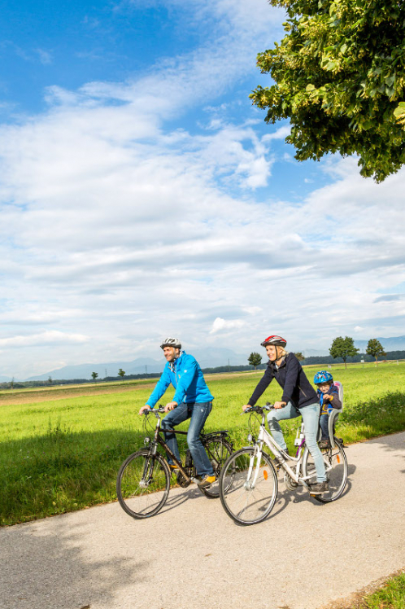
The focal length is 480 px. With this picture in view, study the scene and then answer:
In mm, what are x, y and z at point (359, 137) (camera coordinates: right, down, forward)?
(2387, -2551, 7277)

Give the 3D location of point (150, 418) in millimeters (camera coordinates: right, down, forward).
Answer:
(-2468, 5437, 23250)

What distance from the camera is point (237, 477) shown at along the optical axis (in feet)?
20.9

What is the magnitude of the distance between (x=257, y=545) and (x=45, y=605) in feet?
7.44

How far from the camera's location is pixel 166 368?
764 centimetres

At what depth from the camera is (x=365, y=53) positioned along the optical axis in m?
5.73

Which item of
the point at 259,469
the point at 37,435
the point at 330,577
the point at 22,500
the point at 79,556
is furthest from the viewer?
the point at 37,435

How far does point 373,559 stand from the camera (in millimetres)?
4849

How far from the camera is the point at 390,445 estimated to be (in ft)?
34.8

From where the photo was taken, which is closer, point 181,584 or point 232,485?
point 181,584

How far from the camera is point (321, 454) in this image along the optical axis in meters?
6.85

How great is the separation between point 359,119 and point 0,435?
2139 centimetres

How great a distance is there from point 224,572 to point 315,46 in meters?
6.64

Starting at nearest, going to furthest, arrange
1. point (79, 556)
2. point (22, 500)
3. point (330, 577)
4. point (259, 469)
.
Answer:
point (330, 577) → point (79, 556) → point (259, 469) → point (22, 500)

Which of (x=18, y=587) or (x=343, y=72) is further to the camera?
(x=343, y=72)

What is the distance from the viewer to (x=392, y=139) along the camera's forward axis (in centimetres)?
649

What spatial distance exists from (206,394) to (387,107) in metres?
4.73

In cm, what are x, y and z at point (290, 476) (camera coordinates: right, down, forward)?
(121, 236, 675)

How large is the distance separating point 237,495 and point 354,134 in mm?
5380

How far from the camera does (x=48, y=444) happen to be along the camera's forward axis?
54.2 feet

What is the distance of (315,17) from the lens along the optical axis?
674cm

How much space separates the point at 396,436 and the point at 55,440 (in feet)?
35.6
